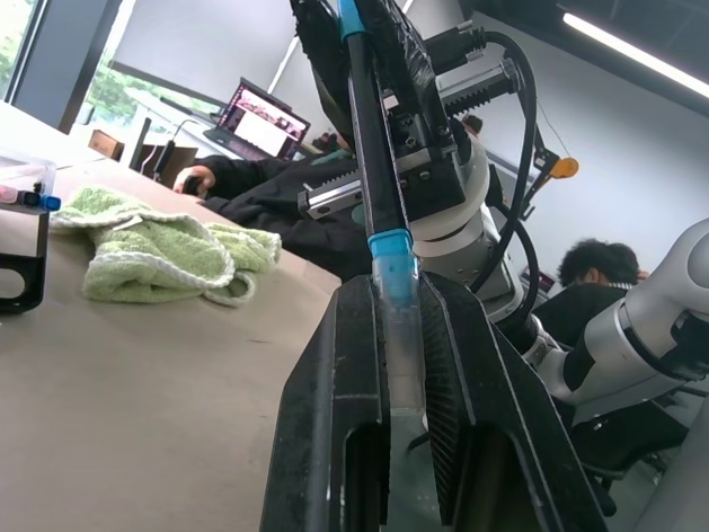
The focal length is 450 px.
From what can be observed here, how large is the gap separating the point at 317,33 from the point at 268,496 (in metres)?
0.12

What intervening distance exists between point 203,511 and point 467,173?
0.716 ft

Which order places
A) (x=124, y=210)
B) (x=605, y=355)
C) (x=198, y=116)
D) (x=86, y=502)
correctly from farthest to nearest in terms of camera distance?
(x=198, y=116) → (x=124, y=210) → (x=605, y=355) → (x=86, y=502)

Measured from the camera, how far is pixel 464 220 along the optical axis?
23.2cm

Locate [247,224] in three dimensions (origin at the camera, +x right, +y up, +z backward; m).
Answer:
(-0.217, 0.083, -0.897)

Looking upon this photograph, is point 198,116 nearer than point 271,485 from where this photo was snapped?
No

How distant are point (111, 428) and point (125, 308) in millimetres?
126

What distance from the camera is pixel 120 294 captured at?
1.119 feet

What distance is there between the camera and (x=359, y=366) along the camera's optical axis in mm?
63

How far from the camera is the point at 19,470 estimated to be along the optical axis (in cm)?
19.5

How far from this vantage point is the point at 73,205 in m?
0.39

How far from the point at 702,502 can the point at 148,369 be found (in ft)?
1.04

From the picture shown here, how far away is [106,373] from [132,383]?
0.055ft

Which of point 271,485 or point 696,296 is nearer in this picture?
point 271,485

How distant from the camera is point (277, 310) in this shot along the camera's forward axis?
0.49m

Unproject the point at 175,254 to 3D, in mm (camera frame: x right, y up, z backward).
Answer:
(-161, 11, -395)

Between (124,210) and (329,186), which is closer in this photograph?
(329,186)

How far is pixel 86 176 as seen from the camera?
522 mm

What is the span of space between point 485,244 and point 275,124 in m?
1.39

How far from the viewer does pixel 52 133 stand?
0.60 metres

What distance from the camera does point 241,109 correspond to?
149.6 cm

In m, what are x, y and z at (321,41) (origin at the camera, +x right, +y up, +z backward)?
(-0.010, 0.065, -0.128)

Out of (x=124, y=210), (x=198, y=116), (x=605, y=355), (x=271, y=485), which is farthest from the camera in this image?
(x=198, y=116)
